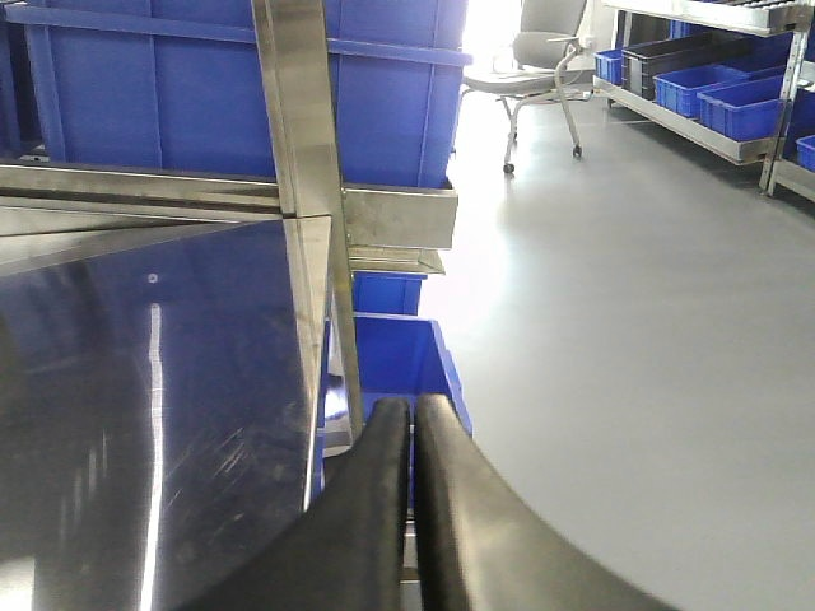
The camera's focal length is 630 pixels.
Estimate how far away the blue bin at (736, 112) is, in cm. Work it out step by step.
Real span ~ 37.3 cm
Edge pixels: (700, 119), (780, 105)
Span in the image = sqrt((780 - 700)**2 + (119 - 105)**2) = 81 px
Distance = focal length * real span / span in the image = 630 * 37.3 / 81 = 290.1 cm
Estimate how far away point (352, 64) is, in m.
0.701
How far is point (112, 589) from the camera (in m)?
0.273
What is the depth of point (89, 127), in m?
0.703
